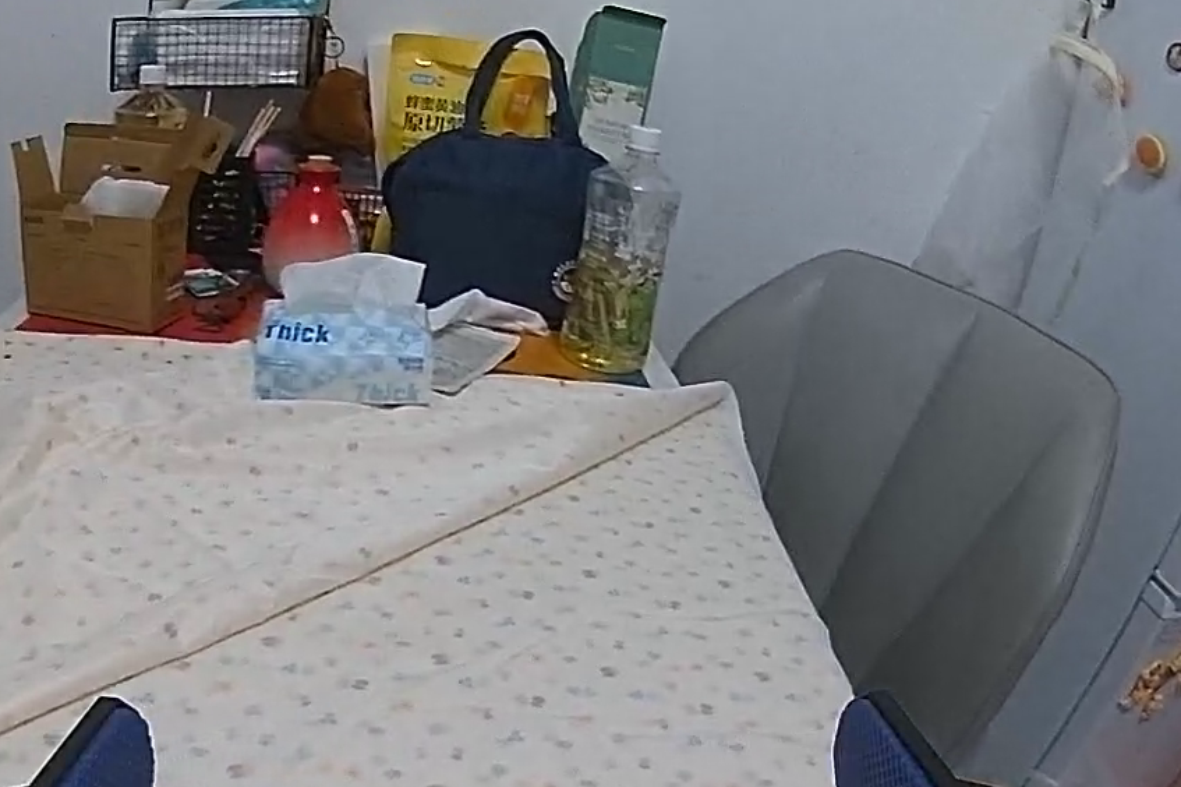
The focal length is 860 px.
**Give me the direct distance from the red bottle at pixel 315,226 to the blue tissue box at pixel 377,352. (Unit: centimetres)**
24.2 centimetres

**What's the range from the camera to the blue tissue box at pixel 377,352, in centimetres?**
63.5 centimetres

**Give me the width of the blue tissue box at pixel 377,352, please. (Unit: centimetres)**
6.9 centimetres

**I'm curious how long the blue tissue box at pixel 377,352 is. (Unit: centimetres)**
13.3 centimetres

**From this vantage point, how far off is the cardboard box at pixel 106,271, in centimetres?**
71.7 centimetres

